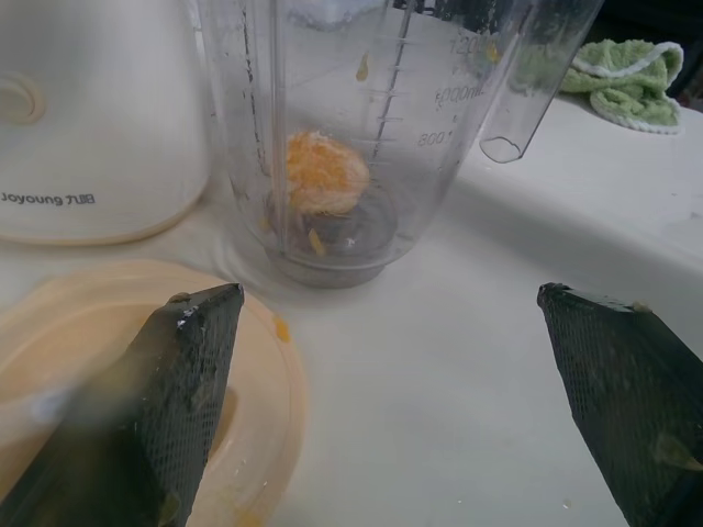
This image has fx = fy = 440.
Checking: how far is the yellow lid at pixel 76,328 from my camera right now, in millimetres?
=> 170
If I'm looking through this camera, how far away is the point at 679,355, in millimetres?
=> 64
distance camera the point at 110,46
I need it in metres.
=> 0.172
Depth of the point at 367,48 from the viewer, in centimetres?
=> 12.6
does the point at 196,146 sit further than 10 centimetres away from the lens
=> Yes
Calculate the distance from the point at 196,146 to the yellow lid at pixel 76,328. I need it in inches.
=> 4.4
